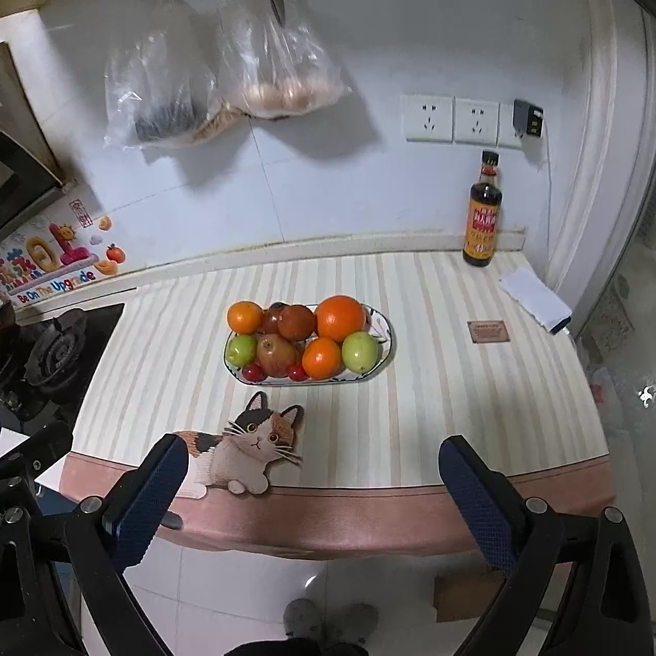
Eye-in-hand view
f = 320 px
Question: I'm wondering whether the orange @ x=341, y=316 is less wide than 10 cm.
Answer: yes

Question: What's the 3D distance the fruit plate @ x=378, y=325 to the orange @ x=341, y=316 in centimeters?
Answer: ~8 cm

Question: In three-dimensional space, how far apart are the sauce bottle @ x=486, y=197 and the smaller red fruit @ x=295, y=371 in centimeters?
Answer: ~46 cm

